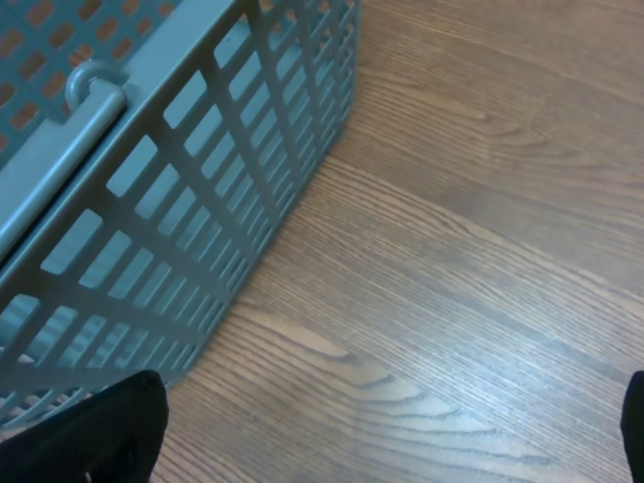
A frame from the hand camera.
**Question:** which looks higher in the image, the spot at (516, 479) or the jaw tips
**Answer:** The jaw tips.

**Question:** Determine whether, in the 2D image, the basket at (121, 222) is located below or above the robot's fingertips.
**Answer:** Above.

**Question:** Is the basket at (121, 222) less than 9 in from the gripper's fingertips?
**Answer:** Yes.

